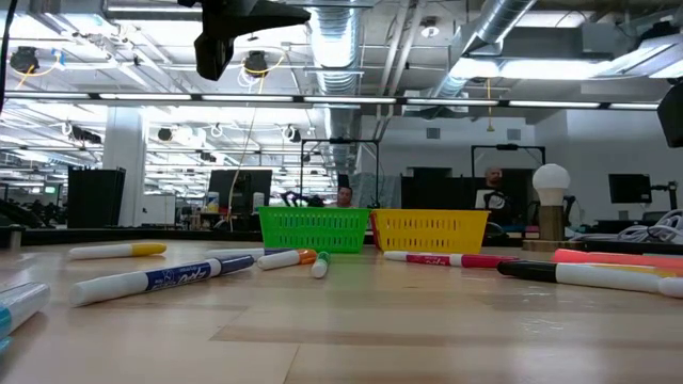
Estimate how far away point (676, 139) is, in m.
0.244
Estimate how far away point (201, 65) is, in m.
0.318
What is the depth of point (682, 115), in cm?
22.6
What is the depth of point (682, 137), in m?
0.244
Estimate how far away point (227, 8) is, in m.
0.288
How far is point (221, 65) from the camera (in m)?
0.341
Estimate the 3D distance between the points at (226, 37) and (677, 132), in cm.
34.4
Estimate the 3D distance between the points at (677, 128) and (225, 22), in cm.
34.0
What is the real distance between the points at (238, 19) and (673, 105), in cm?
32.3
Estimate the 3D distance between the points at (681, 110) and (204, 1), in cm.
35.5
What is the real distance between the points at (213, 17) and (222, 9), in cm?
1.0
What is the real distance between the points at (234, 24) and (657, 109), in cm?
33.4
